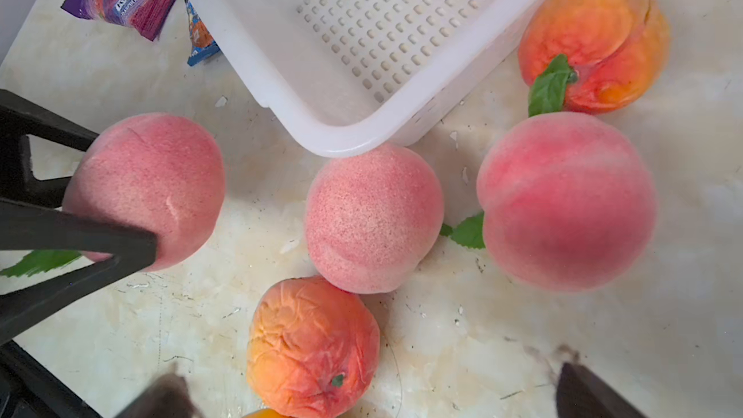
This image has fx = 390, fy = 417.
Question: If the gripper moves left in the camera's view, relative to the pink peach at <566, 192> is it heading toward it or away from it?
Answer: Away from it.

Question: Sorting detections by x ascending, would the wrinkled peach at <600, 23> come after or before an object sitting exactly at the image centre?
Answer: After.

